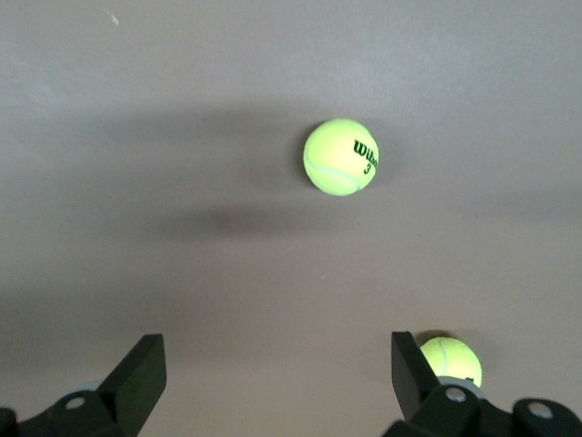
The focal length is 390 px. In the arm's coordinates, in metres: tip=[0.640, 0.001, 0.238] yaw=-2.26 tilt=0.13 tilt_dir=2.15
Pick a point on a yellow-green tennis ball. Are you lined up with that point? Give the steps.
Yellow-green tennis ball: at (451, 357)
Going straight down, the gripper lands at: (299, 204)
Offset right in the picture: about 0.153 m
Offset up in the picture: about -0.148 m
Picture right, in the arm's axes = (cos(yaw), sin(yaw)) = (cos(-2.26), sin(-2.26)) = (-0.636, -0.772)
Picture up, in the arm's axes = (-sin(yaw), cos(yaw)) = (0.772, -0.636)
Move = offset right * picture right + offset up * picture up = 0.153 * (-0.636, -0.772) + (-0.148) * (0.772, -0.636) = (-0.212, -0.024) m
New position = tip + move = (0.640, 0.001) + (-0.212, -0.024) = (0.428, -0.023) m
Distance to move = sqrt((-0.212)^2 + (-0.024)^2) = 0.213 m
Lined up (within 0.02 m)? 0.213 >= 0.02, so no
